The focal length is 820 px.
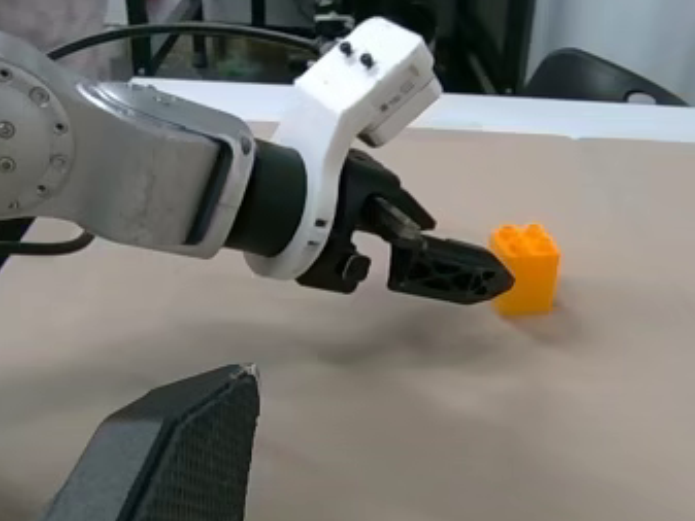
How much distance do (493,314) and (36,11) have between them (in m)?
0.815

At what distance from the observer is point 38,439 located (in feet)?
1.112

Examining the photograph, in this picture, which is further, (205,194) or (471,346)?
(471,346)

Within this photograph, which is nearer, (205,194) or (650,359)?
(205,194)

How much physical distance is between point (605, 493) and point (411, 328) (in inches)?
5.35

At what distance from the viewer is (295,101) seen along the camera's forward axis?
354mm

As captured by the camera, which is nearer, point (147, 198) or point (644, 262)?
point (147, 198)

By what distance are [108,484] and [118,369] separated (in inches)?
12.72

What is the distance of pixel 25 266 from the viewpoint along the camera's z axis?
459 millimetres

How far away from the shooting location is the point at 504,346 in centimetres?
40.6

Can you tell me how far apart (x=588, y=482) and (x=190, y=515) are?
27.7 centimetres

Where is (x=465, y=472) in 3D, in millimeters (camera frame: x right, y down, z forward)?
(48, 86, 325)

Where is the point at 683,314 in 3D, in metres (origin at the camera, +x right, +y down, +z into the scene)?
(0.189, 0.030, 0.440)

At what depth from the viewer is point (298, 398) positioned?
0.364 metres

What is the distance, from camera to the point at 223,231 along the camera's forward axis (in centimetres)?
32.5

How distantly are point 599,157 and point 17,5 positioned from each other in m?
0.722

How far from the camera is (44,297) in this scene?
0.432 metres

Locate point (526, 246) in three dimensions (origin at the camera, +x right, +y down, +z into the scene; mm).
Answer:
(93, -8, 414)

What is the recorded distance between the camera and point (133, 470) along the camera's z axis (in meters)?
0.071

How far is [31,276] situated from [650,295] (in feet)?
1.114

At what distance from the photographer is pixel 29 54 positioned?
0.282 m
